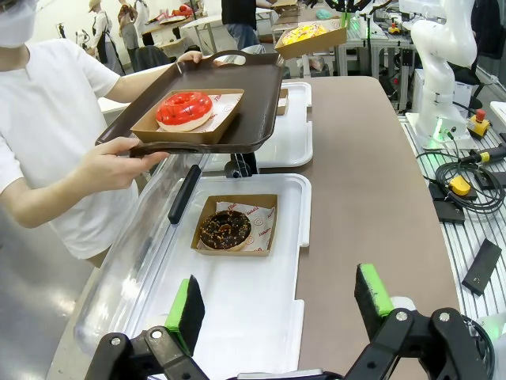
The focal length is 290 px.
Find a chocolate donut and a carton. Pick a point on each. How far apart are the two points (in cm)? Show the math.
Chocolate donut: at (225, 231), depth ≈ 50.6 cm
Carton: at (267, 201), depth ≈ 55.5 cm
Gap across the image ≈ 9.3 cm
Depth gap = 55.5 − 50.6 = 4.9 cm
Distance = √(gap across the image² + depth gap²) = √(9.3² + 4.9²) = 10.5 cm
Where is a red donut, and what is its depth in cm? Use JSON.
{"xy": [183, 111], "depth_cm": 40.6}
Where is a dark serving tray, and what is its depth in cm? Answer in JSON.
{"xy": [258, 77], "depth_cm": 58.7}
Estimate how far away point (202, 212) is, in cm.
55.4
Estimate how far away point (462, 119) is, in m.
0.778
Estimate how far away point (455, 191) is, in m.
0.648
